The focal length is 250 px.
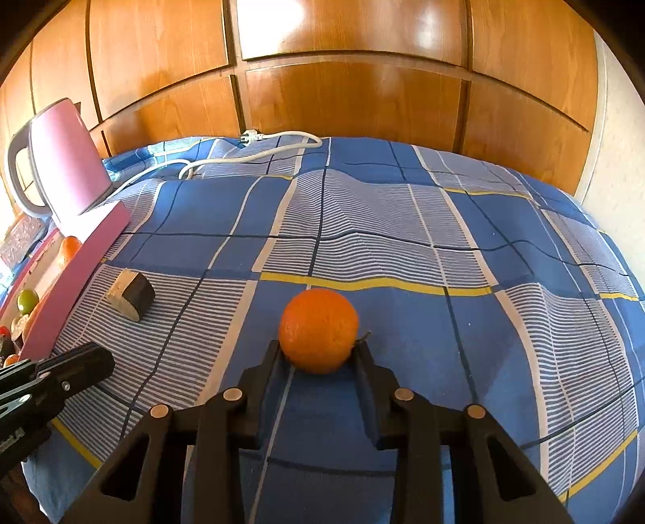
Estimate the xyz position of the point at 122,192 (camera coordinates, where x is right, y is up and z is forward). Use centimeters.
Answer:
(-30.4, 13.9, 27.9)

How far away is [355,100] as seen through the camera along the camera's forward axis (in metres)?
0.32

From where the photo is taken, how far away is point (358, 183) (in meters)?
0.24

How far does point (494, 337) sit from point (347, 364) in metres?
0.09

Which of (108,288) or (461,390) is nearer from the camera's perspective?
(461,390)

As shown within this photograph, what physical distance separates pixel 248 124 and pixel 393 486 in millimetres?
498

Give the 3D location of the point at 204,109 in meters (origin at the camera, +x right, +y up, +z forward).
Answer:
(-0.208, 0.318, 0.340)

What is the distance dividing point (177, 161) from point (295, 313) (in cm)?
41.6

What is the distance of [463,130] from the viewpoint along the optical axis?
0.32m

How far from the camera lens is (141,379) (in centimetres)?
10.9

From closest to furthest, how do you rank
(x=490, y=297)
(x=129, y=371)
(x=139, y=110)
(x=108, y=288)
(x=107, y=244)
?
(x=129, y=371), (x=490, y=297), (x=108, y=288), (x=107, y=244), (x=139, y=110)

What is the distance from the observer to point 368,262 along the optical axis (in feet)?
0.56

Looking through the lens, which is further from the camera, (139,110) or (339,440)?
(139,110)

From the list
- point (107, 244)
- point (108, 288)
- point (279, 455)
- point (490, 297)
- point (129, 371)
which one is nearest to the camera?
point (279, 455)

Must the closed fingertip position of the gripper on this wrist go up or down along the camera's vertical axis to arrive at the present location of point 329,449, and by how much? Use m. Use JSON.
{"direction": "down", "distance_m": 0.035}

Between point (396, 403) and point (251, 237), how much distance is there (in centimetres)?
16.9

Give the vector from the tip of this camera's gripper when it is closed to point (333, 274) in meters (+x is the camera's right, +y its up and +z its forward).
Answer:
(0.010, 0.041, 0.034)

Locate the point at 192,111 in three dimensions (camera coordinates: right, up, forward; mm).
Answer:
(-234, 319, 342)

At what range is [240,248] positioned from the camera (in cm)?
18.8

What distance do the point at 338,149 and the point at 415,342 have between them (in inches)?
11.22

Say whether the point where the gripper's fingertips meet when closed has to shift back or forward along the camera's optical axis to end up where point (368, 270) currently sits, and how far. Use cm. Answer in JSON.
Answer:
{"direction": "forward", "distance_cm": 3.5}

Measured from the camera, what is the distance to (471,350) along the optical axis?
0.12 metres

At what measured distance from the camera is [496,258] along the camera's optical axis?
16.5 cm

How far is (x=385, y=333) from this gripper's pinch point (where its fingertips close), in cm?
3.7

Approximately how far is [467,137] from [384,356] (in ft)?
1.42

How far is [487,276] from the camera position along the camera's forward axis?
0.15 m

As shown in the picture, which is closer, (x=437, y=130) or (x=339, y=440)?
(x=339, y=440)
